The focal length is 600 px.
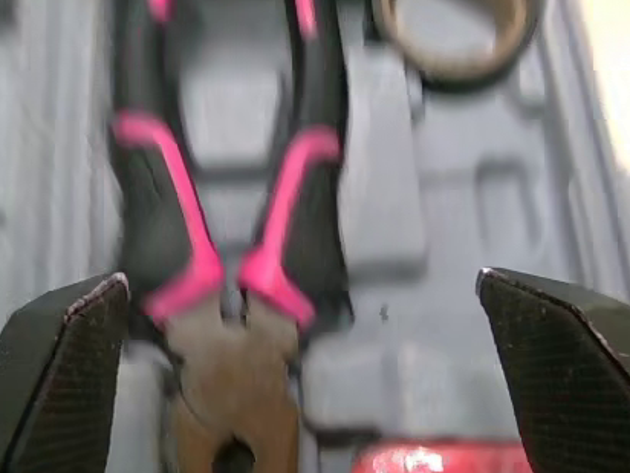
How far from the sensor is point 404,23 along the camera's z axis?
15.7 cm

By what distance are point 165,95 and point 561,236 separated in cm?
9.7

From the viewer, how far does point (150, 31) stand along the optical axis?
13.8 cm

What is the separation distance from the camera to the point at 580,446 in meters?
0.077

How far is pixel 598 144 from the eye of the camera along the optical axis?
0.143 m

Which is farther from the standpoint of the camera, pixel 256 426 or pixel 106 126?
pixel 106 126

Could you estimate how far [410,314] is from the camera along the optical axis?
137 millimetres

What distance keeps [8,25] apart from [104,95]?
1.42 inches

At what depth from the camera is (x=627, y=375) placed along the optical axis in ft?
0.223

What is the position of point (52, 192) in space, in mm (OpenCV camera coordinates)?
(-59, -10, 130)

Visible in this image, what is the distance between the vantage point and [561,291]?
0.281ft

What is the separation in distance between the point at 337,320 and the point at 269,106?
0.056 metres

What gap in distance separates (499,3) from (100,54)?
0.103 meters

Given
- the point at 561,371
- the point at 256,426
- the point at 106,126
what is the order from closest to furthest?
the point at 561,371 < the point at 256,426 < the point at 106,126

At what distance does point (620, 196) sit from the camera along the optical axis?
0.138 metres

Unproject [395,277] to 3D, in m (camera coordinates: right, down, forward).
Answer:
(0.018, 0.009, 0.138)

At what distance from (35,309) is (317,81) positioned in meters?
0.089

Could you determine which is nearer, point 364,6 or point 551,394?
point 551,394

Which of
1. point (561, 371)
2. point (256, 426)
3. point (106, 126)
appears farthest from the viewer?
point (106, 126)

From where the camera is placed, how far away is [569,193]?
145mm

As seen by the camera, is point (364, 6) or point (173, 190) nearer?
point (173, 190)

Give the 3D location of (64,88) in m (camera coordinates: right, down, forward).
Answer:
(-0.060, -0.036, 0.138)

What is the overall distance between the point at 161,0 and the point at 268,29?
30 mm
